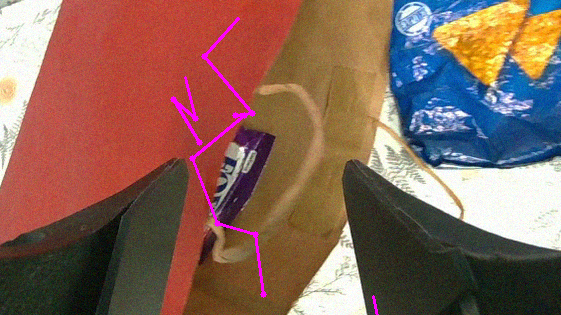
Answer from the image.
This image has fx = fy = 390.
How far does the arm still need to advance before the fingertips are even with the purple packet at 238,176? 11.2 centimetres
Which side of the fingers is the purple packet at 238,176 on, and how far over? left: 2.9 centimetres
